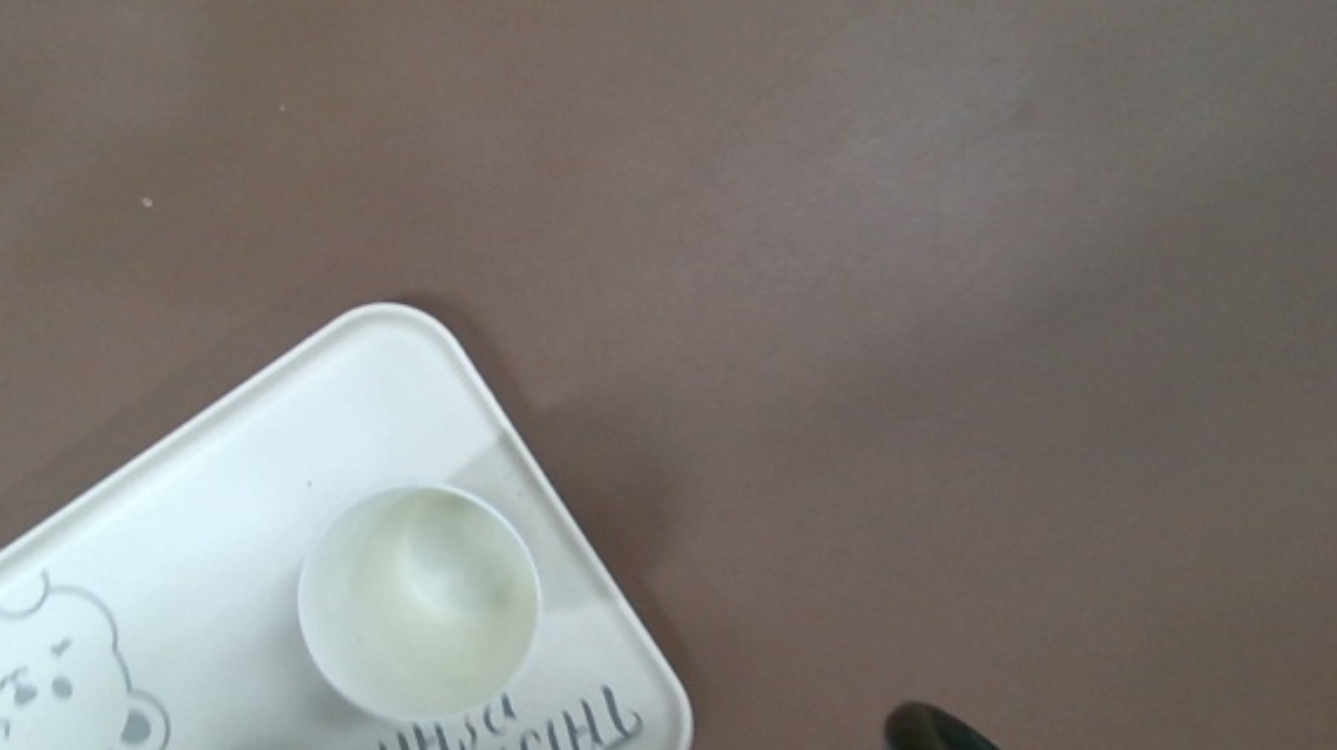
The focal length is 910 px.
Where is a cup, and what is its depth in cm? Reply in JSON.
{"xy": [416, 584], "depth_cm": 36.1}
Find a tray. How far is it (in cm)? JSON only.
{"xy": [113, 683], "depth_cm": 37.1}
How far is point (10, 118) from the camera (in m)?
0.35
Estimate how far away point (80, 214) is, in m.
0.35
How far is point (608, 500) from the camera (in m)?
0.36
